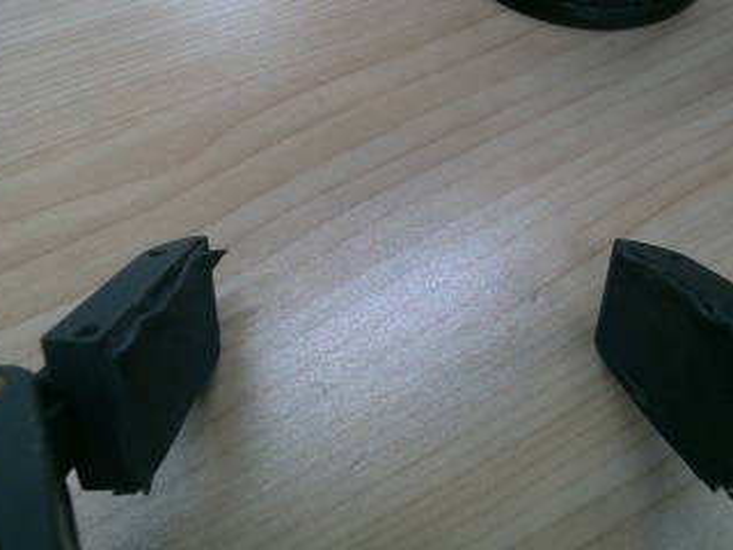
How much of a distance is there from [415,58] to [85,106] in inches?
3.50

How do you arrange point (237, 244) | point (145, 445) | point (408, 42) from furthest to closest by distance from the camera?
point (408, 42) > point (237, 244) > point (145, 445)

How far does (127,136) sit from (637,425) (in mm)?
135

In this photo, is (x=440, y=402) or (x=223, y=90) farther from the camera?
(x=223, y=90)

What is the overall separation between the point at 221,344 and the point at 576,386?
7.3 cm

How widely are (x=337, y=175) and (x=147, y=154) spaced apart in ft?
0.157

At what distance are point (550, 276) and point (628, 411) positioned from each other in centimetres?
3.2

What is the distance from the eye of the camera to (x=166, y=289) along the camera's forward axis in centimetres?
7.7

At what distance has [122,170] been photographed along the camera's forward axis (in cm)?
12.3

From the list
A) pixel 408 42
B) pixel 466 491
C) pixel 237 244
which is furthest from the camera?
pixel 408 42

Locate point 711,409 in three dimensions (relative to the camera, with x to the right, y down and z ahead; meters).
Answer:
(0.048, 0.019, 0.068)

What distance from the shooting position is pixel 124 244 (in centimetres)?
11.4

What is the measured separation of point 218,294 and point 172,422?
3.7 centimetres

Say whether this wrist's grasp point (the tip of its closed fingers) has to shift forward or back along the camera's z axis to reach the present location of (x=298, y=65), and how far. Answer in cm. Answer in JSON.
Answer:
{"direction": "forward", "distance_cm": 2.3}

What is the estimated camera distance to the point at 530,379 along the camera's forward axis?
0.100 meters

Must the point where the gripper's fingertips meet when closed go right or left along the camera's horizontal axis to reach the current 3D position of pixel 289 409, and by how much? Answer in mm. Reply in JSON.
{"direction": "left", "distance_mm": 27}

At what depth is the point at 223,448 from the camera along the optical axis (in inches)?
3.76

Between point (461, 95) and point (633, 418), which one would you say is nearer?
point (633, 418)

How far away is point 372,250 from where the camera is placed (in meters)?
0.113

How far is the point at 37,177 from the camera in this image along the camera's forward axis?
122 mm

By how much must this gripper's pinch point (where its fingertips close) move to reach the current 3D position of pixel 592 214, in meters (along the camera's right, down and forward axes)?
(0.041, -0.022, 0.003)

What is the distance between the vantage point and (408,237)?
11.4 cm

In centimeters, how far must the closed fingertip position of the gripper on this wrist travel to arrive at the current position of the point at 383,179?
3.3

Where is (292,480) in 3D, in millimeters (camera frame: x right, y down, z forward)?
(-14, 38, 93)

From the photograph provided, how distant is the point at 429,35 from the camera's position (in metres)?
0.142

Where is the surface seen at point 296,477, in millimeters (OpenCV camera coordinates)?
(-13, 38, 93)

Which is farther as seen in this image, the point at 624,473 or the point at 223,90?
the point at 223,90
